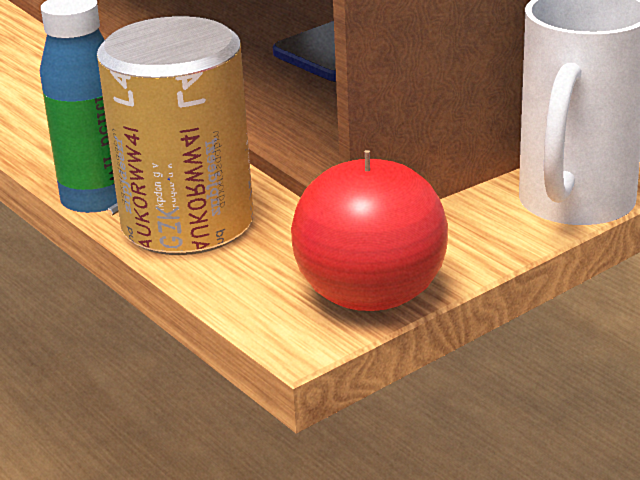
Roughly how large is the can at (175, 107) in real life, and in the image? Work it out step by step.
Physical size ≈ 12.7 cm
Edge pixels: (164, 17), (195, 253)
Size in the image = √((195 - 164)² + (253 - 17)²) = 238 px
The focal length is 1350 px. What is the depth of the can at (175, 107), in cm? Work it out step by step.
Distance = focal length · physical size / size in the image = 1350 · 12.7 / 238 = 72.0 cm
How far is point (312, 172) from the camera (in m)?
0.78
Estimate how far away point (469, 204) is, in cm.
75.8
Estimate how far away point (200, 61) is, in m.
0.67
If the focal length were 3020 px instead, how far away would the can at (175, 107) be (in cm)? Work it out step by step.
Distance = focal length · physical size / size in the image = 3020 · 12.7 / 238 = 161.2 cm
